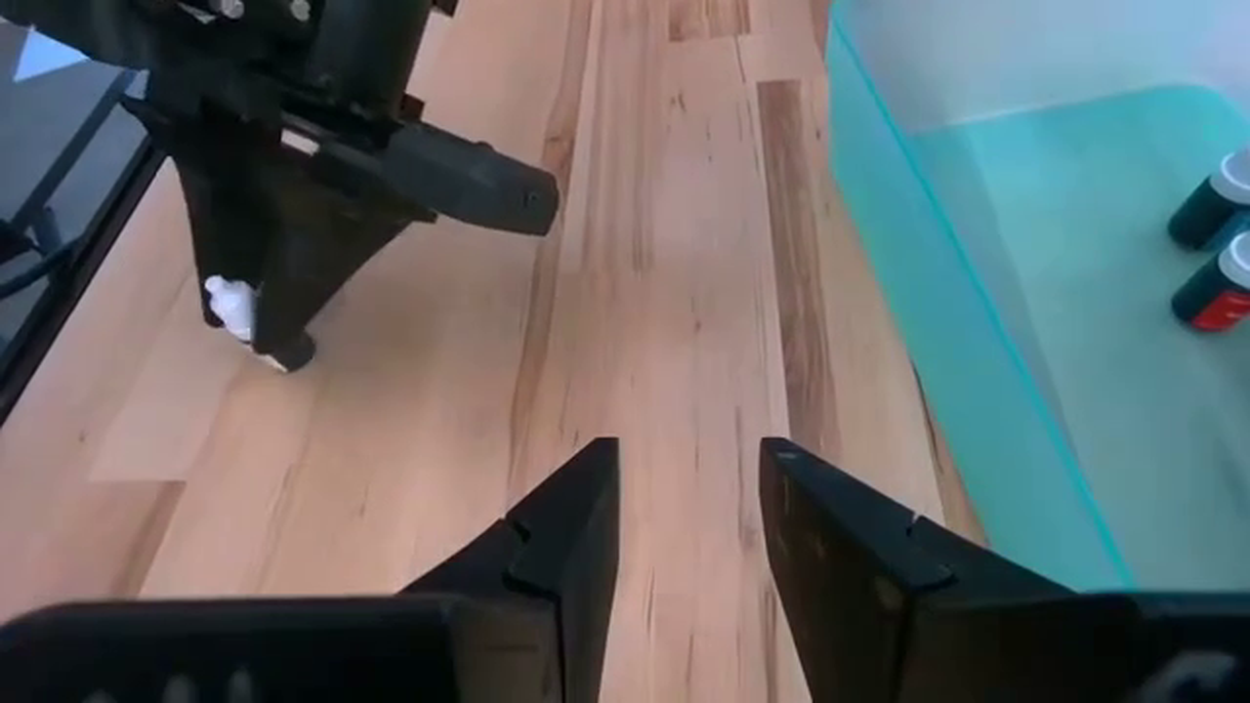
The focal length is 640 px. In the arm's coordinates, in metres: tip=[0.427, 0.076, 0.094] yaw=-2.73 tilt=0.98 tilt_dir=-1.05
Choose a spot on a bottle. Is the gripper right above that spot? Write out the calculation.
Bottle: at (1213, 215)
Spot straight below the gripper: (726, 604)
Error right in the image ≈ 0.178 m
Error up in the image ≈ 0.116 m
Image right, in the arm's axes = (cos(yaw), sin(yaw)) = (cos(-2.73), sin(-2.73)) = (-0.916, -0.400)
Image up, in the arm's axes = (-sin(yaw), cos(yaw)) = (0.400, -0.916)
Move = error right × image right + error up × image up = 0.178 × (-0.916, -0.400) + 0.116 × (0.400, -0.916) = (-0.117, -0.177) m
Goal = tip + move = (0.427, 0.076) + (-0.117, -0.177) = (0.310, -0.101) m
Distance to move = √((-0.117)² + (-0.177)²) = 0.212 m
Lined up (within 0.02 m)? 0.212 ≥ 0.02, so no
